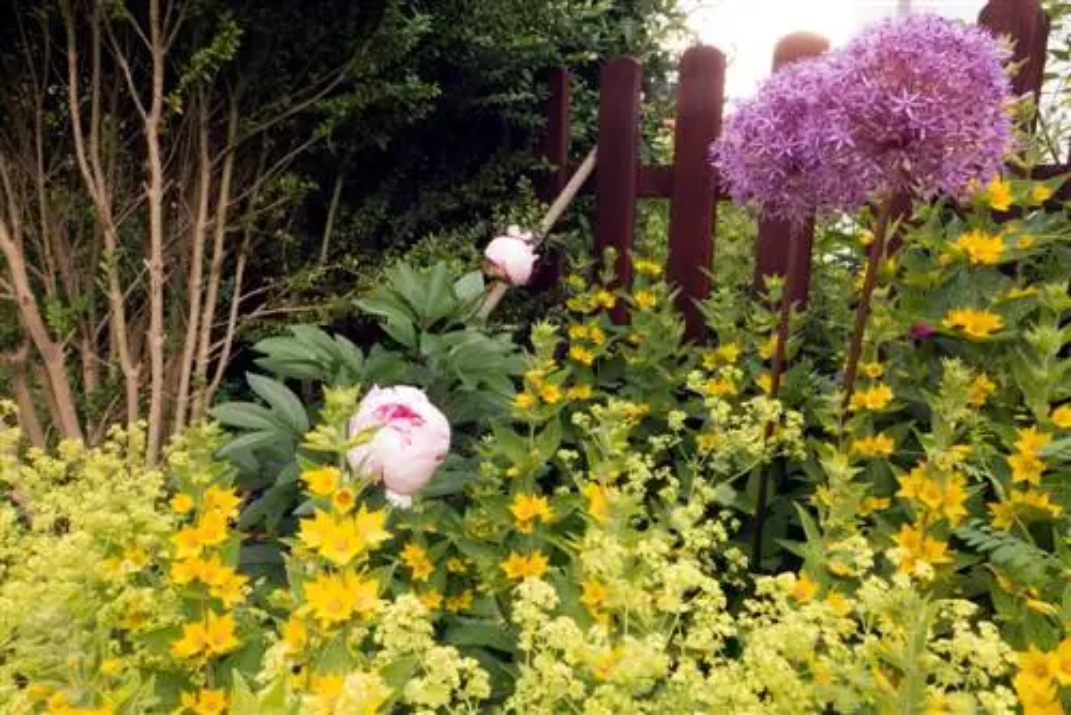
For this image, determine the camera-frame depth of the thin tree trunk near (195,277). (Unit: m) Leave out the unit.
1.794
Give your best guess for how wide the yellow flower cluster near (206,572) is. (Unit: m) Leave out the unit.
0.062
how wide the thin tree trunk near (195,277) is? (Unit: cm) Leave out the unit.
1.2
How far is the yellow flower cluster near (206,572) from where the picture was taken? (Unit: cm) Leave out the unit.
117.6
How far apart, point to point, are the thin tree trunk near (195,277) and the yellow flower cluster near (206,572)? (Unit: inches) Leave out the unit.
27.4
